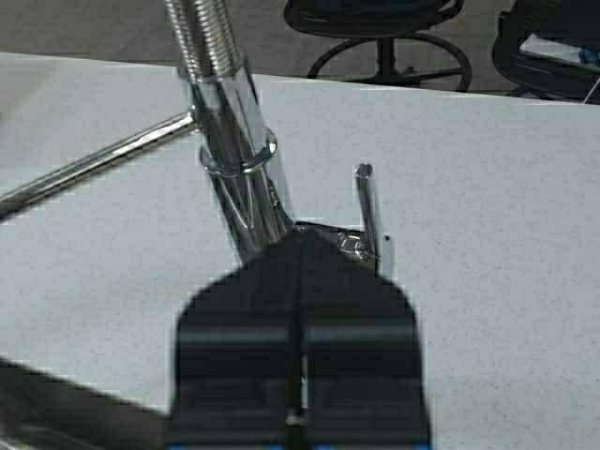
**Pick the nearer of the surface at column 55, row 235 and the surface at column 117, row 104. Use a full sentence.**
Depth-wise, of the surface at column 55, row 235 and the surface at column 117, row 104, the nearer is the surface at column 55, row 235.

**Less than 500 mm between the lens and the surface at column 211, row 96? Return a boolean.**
true

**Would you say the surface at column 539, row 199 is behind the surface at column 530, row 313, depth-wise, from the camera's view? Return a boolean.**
true

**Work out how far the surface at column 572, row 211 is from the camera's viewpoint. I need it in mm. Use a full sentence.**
From the viewpoint of this photo, the surface at column 572, row 211 is 572 mm away.

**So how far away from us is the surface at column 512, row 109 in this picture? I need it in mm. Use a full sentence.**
The surface at column 512, row 109 is at a depth of 690 mm.

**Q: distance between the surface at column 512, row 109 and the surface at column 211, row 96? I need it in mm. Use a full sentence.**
The surface at column 211, row 96 lies at a distance from the surface at column 512, row 109 of about 511 mm.

